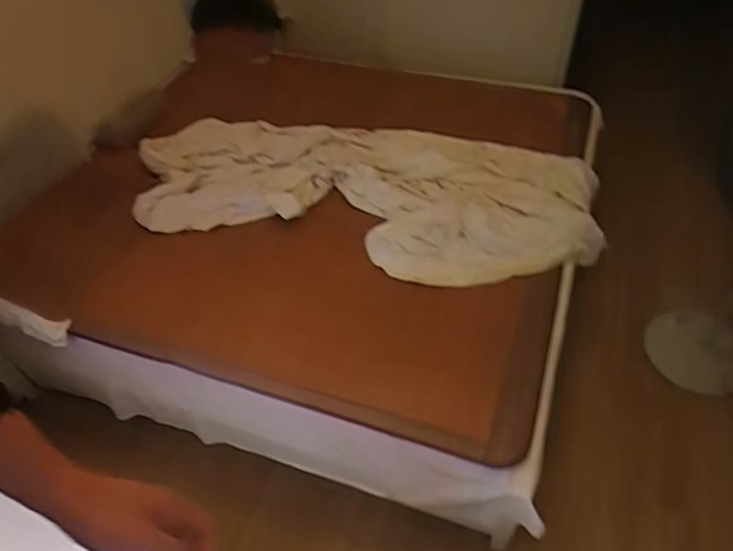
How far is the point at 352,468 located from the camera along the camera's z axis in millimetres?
1647

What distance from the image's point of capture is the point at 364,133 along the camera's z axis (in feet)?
6.769

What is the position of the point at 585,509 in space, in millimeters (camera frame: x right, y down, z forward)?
(670, 716, 1695)

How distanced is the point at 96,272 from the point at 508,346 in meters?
1.478

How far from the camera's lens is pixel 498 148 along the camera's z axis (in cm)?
186.7

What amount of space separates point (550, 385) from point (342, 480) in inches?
28.16

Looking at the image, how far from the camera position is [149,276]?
203.1 centimetres

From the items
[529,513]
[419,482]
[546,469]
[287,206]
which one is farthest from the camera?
[287,206]

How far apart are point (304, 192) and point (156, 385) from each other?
0.787 m

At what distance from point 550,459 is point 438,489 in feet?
1.429

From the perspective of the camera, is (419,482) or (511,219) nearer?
(419,482)

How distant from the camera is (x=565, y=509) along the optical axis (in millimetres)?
1680

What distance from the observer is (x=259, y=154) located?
2051mm

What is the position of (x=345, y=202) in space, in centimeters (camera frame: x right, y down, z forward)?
(-7.6, -26.1, 198.9)

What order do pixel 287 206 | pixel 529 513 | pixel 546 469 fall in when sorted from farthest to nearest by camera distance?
pixel 287 206
pixel 546 469
pixel 529 513

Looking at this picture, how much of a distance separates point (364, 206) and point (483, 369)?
2.270 ft

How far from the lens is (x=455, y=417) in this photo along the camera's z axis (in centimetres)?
186.8

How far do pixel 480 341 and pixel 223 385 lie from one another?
2.682 ft

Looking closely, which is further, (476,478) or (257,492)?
(257,492)

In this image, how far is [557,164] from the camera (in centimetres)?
197.9

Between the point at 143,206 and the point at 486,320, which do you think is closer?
the point at 486,320

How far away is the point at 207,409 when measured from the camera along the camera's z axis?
1.732 metres

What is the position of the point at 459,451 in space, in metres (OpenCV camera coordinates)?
(0.232, 0.441, 1.393)
